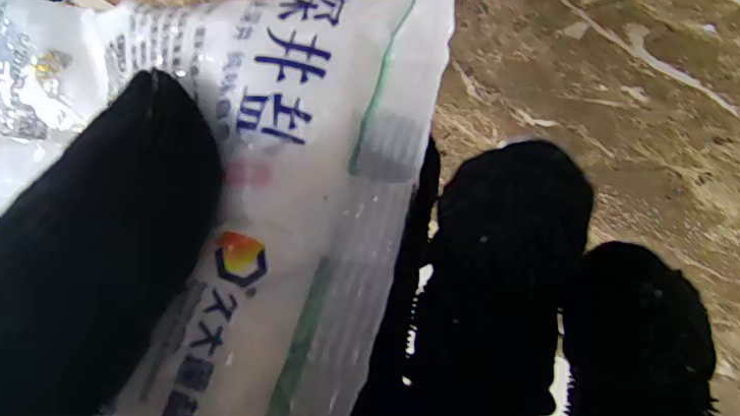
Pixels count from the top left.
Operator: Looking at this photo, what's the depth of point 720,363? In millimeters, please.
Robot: Around 393 millimeters.
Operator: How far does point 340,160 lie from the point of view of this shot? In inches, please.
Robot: Around 3.4 inches.
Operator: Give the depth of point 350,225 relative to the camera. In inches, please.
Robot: Around 3.4 inches.
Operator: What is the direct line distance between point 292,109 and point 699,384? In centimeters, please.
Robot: Around 7.7 centimeters.
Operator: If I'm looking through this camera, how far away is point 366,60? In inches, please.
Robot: Around 3.5 inches.
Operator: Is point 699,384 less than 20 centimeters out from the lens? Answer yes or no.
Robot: Yes.
